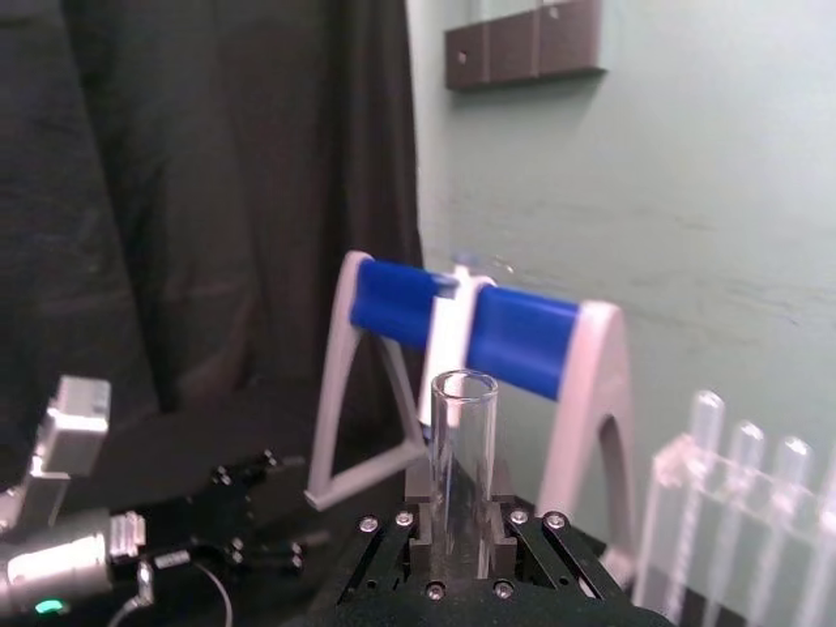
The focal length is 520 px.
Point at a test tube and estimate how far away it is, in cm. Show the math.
Position in the image: (463, 440)
Edges: (432, 473), (491, 476)
Span in the image = √((491 − 432)² + (476 − 473)²) = 59 px
Real span ≈ 1.6 cm
Depth = focal length × real span / span in the image = 520 × 1.6 / 59 = 14.1 cm
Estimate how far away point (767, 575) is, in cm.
30.1
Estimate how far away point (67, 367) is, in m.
0.682
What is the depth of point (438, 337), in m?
0.397
